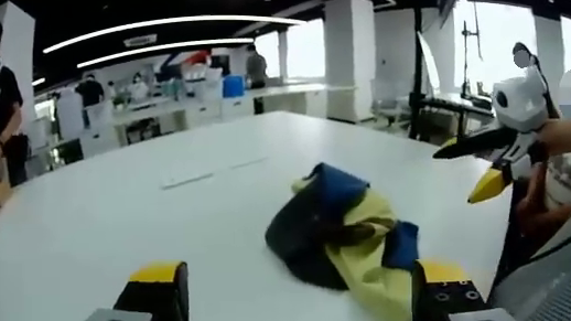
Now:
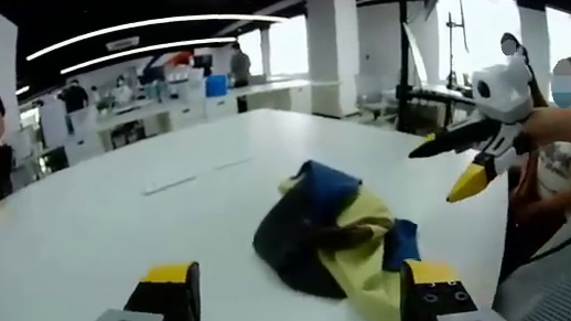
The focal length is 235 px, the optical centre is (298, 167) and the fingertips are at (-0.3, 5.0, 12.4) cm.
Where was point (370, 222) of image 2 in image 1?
[374, 221]
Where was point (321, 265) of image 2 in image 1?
[327, 259]
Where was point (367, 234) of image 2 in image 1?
[369, 232]
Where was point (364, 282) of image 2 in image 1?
[363, 275]
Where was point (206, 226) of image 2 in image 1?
[220, 221]
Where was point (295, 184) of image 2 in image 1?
[307, 185]
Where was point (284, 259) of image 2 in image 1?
[294, 253]
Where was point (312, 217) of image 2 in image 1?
[321, 215]
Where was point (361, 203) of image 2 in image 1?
[366, 204]
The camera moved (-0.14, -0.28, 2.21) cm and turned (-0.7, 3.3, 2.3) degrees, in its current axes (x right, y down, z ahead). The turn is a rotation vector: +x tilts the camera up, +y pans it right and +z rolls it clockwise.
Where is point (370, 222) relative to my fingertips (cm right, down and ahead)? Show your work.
Same point in image 1: (374, 221)
Lens distortion: small
With the camera's turn undone = (374, 221) rotated by (0.7, -3.3, -2.3) degrees = (361, 214)
Shift in x = 361 - 370 = -9 px, too small to triangulate
Depth ≈ 25.1 cm
Right of the camera ≈ 8.2 cm
Down from the camera ≈ 6.1 cm
Offset = (right, down, depth) - fingertips = (8.2, 6.1, 25.1) - (-0.3, 5.0, 12.4) = (8.5, 1.1, 12.7) cm
Between the fingers? no
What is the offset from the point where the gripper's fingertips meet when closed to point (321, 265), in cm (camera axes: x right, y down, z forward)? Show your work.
Same point in image 1: (327, 259)
Lens distortion: small
With the camera's turn undone = (327, 259) rotated by (0.7, -3.3, -2.3) degrees = (317, 254)
Shift in y = 254 - 265 = -11 px
Pixels from centre = 254 - 167 = 87 px
Depth = (focal length * move down - pixels from centre * move ahead) / shift = (235 * (-0.28) - 87 * 2.21) / (-11) = (-65.8 - 192.27) / (-11) = -258.07 / (-11) = 23.5 cm
Right of the camera ≈ 2.4 cm
Down from the camera ≈ 10.4 cm
Offset = (right, down, depth) - fingertips = (2.4, 10.4, 23.5) - (-0.3, 5.0, 12.4) = (2.7, 5.4, 11.1) cm
Between the fingers? no
